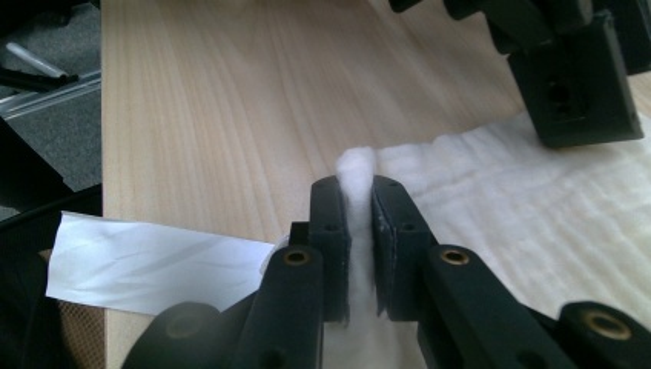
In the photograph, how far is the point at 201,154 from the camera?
136 millimetres

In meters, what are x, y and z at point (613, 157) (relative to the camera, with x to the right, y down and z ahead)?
(0.101, -0.009, 0.116)

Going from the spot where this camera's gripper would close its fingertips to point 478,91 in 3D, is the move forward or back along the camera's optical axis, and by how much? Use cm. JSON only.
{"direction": "forward", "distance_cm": 2.4}

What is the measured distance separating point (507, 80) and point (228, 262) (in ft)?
0.434

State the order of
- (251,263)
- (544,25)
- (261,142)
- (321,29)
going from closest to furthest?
(544,25) → (251,263) → (261,142) → (321,29)

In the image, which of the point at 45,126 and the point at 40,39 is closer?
the point at 45,126

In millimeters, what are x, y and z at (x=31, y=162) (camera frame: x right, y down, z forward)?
(-274, -20, 309)

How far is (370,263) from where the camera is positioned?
9.0 cm

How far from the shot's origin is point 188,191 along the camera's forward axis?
128mm

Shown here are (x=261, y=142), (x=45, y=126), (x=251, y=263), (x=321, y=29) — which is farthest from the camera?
(x=45, y=126)

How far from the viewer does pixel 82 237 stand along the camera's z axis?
0.402 ft

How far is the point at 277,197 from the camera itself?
12.4 centimetres

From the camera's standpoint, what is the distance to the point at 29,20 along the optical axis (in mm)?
1289

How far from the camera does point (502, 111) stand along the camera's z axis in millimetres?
132

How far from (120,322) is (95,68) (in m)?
1.329

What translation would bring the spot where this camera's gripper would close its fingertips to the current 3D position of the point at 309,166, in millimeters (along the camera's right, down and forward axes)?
(-15, -13, 16)

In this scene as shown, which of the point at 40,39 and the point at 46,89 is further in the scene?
the point at 40,39

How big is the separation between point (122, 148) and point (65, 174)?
104.2 centimetres

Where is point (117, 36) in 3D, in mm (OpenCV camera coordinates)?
(-110, -78, 176)

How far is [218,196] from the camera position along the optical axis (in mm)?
126

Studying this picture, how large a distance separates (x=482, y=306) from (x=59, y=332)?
21.5 centimetres

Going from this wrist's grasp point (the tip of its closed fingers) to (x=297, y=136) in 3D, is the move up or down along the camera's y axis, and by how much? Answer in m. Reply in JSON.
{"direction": "up", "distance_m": 0.026}

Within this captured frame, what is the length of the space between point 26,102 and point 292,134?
4.547 feet

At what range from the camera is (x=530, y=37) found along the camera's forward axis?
9.4cm

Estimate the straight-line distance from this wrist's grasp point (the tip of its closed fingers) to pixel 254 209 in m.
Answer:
0.036

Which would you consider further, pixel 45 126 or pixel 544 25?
pixel 45 126

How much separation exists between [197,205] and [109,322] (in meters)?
0.047
